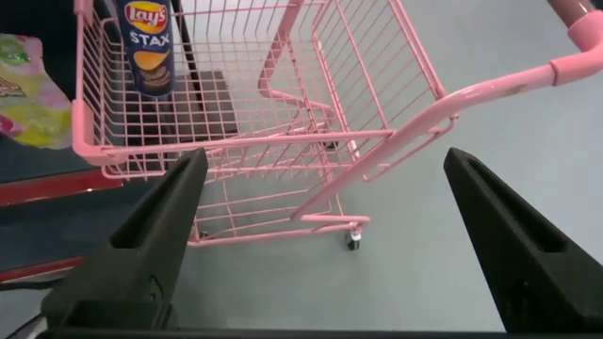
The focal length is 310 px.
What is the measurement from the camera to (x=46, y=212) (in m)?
0.90

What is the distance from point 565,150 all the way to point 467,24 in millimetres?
826

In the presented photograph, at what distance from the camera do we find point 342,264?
111.0 cm

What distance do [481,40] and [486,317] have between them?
1403mm

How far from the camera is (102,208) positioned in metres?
0.92

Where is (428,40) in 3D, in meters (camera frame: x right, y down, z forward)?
(0.675, -0.686, 1.607)

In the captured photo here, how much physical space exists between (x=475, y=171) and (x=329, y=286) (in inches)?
40.81

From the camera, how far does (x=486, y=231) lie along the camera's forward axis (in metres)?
0.10

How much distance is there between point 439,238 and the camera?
121.1 centimetres

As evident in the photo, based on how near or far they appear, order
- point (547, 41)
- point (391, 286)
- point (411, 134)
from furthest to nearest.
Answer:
point (547, 41), point (391, 286), point (411, 134)

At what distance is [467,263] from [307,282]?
2.076 feet

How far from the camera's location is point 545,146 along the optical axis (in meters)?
1.49

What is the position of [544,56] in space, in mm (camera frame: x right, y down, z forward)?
(1371, -654, 1723)

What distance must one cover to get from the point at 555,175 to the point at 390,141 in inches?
58.52

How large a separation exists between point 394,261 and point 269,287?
1.521 feet

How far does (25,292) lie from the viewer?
0.89m

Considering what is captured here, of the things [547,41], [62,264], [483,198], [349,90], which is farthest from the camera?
[547,41]

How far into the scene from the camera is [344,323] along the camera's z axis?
3.354 feet

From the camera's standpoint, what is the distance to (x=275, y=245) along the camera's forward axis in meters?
1.09

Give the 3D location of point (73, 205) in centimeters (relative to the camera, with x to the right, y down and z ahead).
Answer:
(-65.8, 9.5, 91.5)

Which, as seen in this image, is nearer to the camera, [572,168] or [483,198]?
[483,198]

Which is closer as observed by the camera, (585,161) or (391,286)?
(391,286)

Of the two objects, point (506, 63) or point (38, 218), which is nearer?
point (38, 218)
